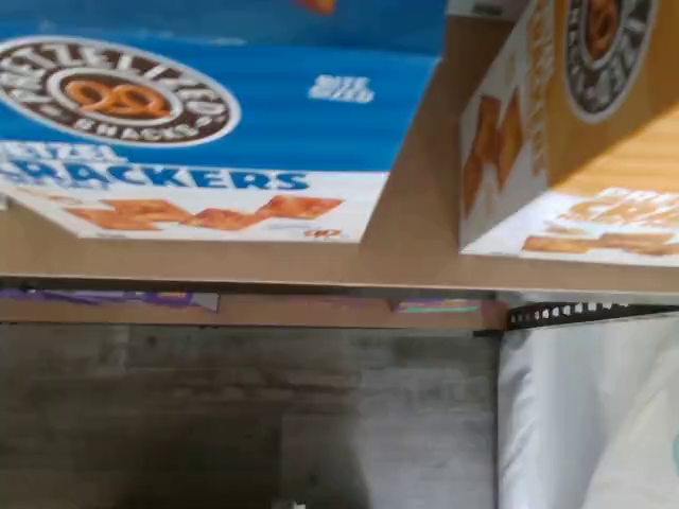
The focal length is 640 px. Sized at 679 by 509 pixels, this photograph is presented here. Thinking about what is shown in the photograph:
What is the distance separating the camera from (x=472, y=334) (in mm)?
1037

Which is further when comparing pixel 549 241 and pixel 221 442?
pixel 221 442

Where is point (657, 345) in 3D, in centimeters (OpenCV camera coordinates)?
(44.1, 11.3, 92.1)

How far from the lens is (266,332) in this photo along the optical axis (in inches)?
40.41

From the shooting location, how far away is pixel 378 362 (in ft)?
3.37

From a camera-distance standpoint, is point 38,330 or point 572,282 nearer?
point 572,282

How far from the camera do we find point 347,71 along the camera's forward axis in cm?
12.8

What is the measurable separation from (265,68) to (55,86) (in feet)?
0.17

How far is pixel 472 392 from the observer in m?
1.02

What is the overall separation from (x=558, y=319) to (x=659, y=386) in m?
0.24

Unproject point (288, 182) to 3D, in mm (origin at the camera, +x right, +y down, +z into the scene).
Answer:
(-20, -27, 208)

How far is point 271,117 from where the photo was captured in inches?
6.08

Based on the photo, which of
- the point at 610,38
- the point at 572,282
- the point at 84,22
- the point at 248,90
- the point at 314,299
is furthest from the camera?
the point at 314,299

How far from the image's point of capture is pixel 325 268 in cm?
32.3

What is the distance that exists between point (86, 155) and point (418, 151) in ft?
0.61

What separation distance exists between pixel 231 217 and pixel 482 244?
0.12 metres

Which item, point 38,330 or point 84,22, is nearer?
point 84,22

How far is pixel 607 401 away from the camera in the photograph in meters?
0.95

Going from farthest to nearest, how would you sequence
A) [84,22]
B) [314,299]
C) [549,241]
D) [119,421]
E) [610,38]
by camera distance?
[119,421] > [314,299] > [549,241] > [610,38] > [84,22]

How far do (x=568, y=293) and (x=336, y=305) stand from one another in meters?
0.64

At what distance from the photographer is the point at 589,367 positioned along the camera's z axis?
0.96m

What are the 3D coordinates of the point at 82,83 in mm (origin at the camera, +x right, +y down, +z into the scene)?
(-59, -41, 143)

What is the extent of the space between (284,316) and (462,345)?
0.29 metres
